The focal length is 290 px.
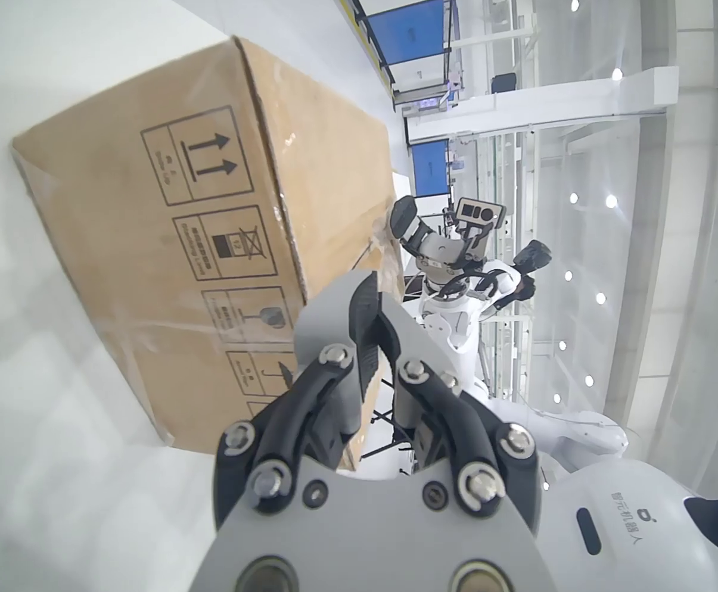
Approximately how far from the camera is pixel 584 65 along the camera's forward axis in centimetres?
409.5

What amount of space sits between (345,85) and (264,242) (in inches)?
131.18

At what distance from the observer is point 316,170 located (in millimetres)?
155

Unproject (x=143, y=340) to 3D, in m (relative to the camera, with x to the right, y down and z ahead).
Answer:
(-0.139, 0.029, 0.185)

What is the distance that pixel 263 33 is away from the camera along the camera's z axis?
149.0 centimetres

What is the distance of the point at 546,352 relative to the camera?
6.048 m

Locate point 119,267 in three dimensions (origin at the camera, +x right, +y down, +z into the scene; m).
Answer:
(-0.137, -0.016, 0.163)

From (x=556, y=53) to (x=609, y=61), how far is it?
3.178ft

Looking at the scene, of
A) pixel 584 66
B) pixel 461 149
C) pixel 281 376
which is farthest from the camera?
pixel 461 149

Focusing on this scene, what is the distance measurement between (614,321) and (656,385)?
3.879 ft

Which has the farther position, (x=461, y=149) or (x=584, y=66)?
(x=461, y=149)

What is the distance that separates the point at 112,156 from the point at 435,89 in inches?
237.12

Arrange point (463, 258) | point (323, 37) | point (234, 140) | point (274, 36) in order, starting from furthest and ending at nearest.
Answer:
point (323, 37), point (274, 36), point (463, 258), point (234, 140)

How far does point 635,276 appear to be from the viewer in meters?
4.124

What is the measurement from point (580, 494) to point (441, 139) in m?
6.256

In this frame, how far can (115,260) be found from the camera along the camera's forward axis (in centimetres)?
16.2

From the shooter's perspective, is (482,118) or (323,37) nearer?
(323,37)

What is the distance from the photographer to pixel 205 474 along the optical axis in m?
0.273

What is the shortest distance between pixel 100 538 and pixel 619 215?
20.293ft

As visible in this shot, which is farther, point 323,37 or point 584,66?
point 584,66

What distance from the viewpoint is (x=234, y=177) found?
123mm

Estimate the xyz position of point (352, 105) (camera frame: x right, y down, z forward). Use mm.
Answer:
(-6, -152, 224)

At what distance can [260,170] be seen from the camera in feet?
0.389
